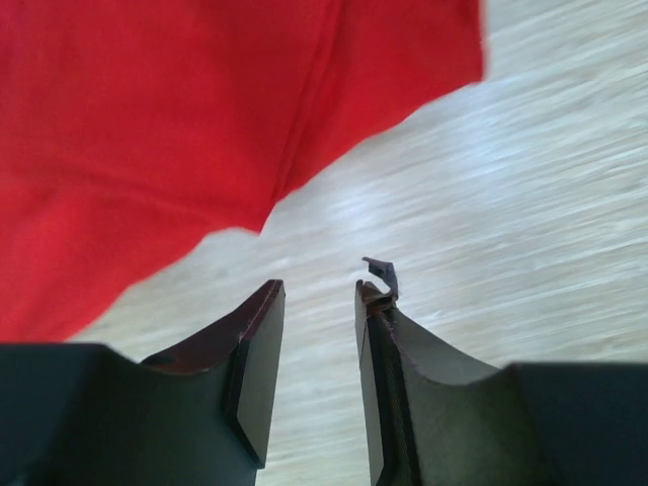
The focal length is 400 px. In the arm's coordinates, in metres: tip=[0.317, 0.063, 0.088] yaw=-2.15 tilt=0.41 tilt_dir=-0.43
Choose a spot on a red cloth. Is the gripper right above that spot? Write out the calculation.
Red cloth: pixel (160, 120)
Where the gripper would land: (329, 211)
Offset right in the picture ≈ -0.082 m
Offset up in the picture ≈ 0.048 m
Picture right, in the arm's axes = (cos(yaw), sin(yaw)) = (cos(-2.15), sin(-2.15)) = (-0.547, -0.837)
Picture up, in the arm's axes = (-sin(yaw), cos(yaw)) = (0.837, -0.547)
Move = offset right × picture right + offset up × picture up = -0.082 × (-0.547, -0.837) + 0.048 × (0.837, -0.547) = (0.085, 0.042) m
Goal = tip + move = (0.317, 0.063) + (0.085, 0.042) = (0.402, 0.105) m
Distance to move = √(0.085² + 0.042²) = 0.095 m
Lined up (within 0.02 m)? 0.095 ≥ 0.02, so no
